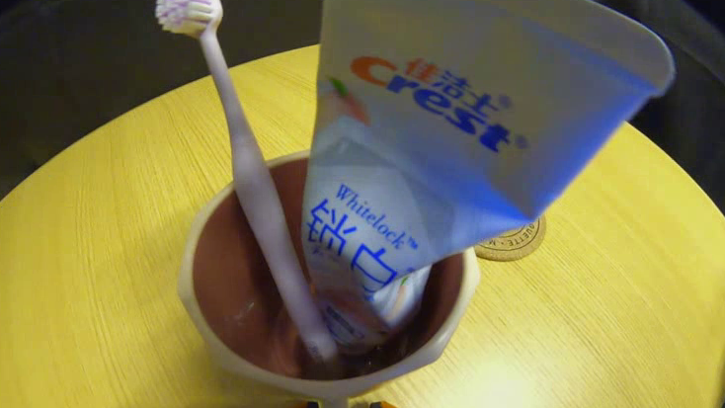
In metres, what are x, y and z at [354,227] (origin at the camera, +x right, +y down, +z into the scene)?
(-0.002, 0.006, 0.066)

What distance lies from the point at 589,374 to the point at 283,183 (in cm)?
21.5

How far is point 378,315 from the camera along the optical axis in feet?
0.27

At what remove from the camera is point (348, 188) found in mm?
65

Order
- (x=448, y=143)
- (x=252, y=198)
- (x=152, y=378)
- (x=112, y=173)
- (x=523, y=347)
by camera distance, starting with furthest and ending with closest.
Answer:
(x=112, y=173) → (x=523, y=347) → (x=152, y=378) → (x=252, y=198) → (x=448, y=143)

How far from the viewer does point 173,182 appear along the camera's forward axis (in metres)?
0.22

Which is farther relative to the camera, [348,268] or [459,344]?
[459,344]

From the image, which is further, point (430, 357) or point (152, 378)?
point (152, 378)

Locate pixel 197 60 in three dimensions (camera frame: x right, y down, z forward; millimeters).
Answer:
(-195, -216, 318)

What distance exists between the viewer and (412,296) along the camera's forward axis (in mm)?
88

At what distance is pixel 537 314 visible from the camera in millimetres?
164

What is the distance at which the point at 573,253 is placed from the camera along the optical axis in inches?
7.81

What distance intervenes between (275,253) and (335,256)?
27mm

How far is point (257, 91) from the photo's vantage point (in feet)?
1.04

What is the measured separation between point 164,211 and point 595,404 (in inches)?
13.27

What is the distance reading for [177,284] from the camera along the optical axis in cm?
16.5

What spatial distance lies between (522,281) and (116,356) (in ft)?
0.86
